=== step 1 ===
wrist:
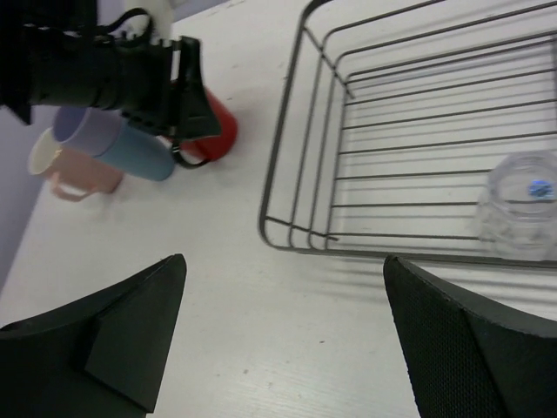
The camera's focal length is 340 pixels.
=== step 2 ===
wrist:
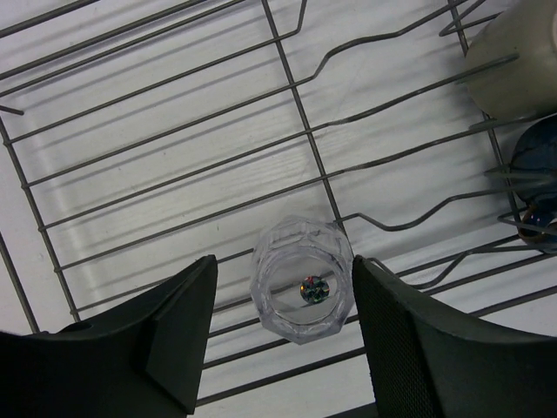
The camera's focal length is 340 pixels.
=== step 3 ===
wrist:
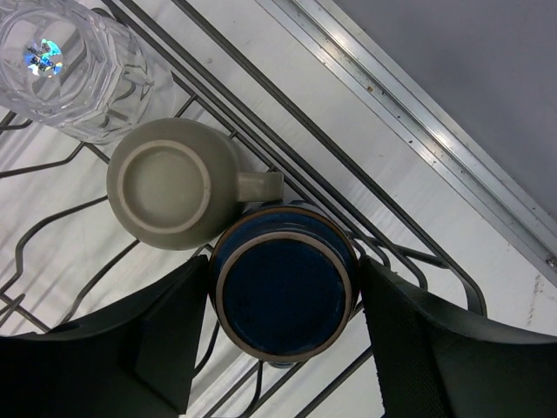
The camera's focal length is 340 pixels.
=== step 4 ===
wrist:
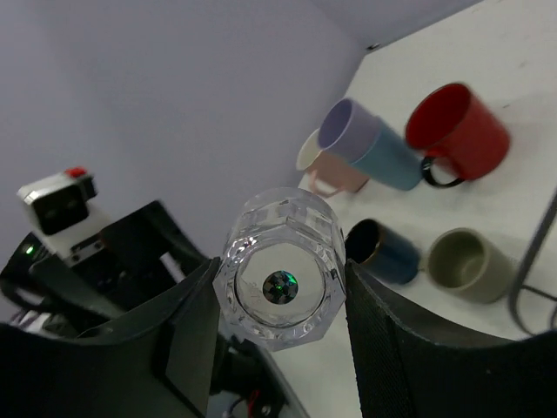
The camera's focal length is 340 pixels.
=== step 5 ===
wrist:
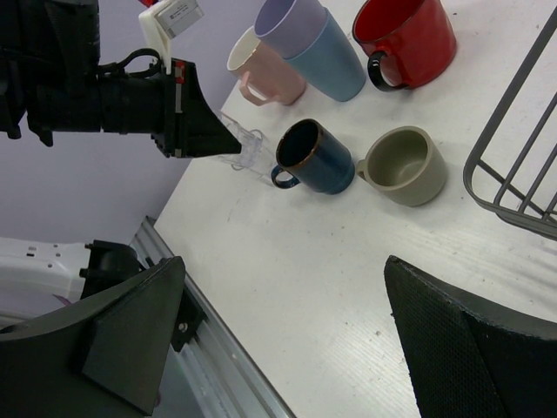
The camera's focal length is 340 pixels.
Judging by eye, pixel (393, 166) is 348 mm from the camera.
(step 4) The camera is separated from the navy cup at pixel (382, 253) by 388 mm.
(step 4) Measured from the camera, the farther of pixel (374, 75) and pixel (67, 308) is pixel (374, 75).
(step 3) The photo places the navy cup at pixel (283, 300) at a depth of 125 mm.
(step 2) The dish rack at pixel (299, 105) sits 235 mm from the camera.
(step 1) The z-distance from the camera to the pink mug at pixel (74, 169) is 507 mm.
